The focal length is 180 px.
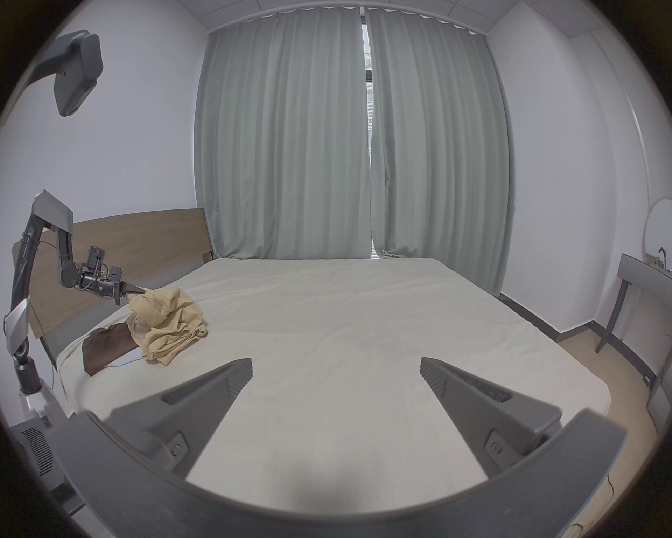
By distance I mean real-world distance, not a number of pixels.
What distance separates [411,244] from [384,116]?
3.422ft

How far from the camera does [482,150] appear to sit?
107.1cm

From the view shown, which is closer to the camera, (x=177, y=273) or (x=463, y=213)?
(x=177, y=273)

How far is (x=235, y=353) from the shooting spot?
459 millimetres

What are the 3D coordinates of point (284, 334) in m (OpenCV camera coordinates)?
(-0.166, 0.209, 0.552)

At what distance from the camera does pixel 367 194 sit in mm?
1314

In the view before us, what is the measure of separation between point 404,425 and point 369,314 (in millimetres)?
420

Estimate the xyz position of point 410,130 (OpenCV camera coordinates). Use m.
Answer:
(0.562, -1.039, 1.102)

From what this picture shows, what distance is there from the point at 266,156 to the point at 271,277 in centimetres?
95.5

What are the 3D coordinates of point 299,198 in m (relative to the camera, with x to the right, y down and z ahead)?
(-0.288, -0.560, 1.361)

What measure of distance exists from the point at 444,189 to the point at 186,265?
6.965 feet

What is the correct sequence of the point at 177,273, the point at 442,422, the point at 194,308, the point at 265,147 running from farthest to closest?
the point at 265,147
the point at 177,273
the point at 194,308
the point at 442,422

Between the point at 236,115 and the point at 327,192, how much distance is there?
106.8 centimetres

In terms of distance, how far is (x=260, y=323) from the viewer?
2.006ft

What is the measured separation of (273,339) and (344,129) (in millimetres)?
1446

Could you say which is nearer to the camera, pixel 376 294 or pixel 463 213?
pixel 376 294

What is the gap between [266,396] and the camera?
1.113ft

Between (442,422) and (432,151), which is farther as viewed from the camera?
(432,151)

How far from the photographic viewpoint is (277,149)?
4.059 feet

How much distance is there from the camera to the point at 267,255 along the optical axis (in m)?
1.518

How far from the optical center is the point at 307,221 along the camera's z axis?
1.403 meters

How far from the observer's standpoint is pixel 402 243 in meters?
1.406

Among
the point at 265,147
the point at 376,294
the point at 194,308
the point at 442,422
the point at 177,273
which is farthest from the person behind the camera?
the point at 265,147
